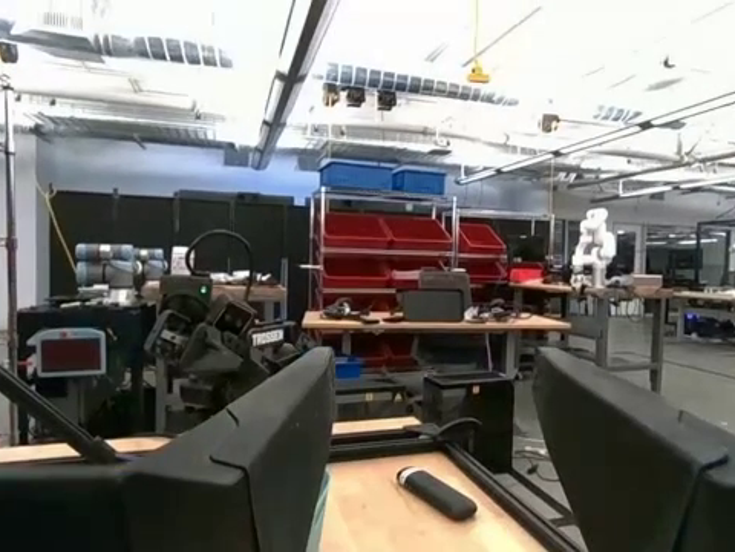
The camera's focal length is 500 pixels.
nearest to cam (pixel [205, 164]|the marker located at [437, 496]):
The marker located at [437, 496]
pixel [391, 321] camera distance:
318 cm
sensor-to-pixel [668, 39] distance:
362 cm
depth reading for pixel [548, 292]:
407 cm
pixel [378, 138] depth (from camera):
522 cm
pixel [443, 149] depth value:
527 cm
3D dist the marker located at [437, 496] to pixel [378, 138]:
489 cm
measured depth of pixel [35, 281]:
444 cm
